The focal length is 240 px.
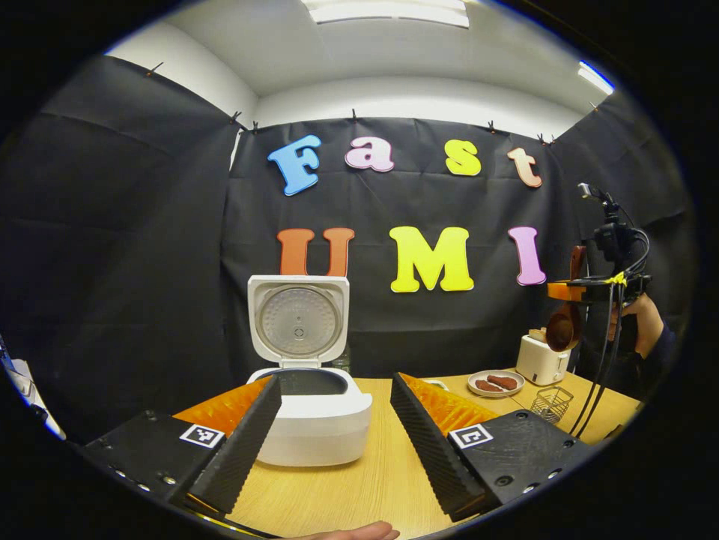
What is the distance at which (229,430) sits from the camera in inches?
2.65

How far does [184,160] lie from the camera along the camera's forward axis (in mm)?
662

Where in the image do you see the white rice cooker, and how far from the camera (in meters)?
[317, 421], 0.262 meters

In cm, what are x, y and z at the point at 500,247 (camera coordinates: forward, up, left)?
(92.4, 11.2, -63.1)

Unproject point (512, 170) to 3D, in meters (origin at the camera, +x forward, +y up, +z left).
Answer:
(0.954, 0.587, -0.810)

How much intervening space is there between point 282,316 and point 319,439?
31.8cm

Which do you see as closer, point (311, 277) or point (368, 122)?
point (311, 277)

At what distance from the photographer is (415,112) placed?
1.083 meters

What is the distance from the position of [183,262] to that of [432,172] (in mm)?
1142

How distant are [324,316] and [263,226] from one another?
2.113 feet

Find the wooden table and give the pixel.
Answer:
(384, 457)

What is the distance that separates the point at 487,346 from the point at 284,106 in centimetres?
244.8

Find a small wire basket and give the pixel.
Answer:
[550,403]

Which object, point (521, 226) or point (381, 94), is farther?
point (381, 94)

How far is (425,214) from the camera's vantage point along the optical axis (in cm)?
97.3

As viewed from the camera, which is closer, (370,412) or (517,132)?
(370,412)

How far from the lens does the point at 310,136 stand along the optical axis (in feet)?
3.318

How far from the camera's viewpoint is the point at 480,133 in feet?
3.285

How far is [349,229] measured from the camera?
0.976 meters

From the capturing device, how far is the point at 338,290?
20.79 inches
